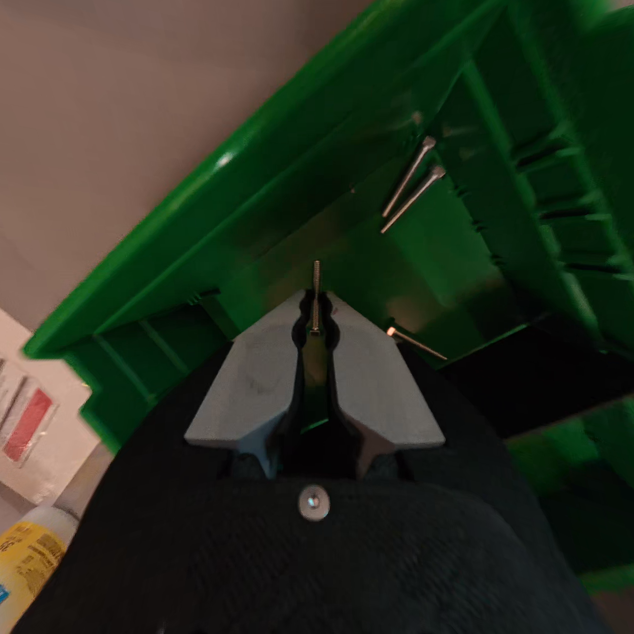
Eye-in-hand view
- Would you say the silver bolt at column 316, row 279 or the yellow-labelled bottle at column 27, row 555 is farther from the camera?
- The yellow-labelled bottle is farther.
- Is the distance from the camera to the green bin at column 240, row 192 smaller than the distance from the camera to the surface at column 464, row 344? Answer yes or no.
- Yes.
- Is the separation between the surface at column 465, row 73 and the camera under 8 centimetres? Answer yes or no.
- No.
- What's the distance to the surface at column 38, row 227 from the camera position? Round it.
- Estimated at 21 centimetres.
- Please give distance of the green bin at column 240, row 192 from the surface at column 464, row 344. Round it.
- 16 centimetres
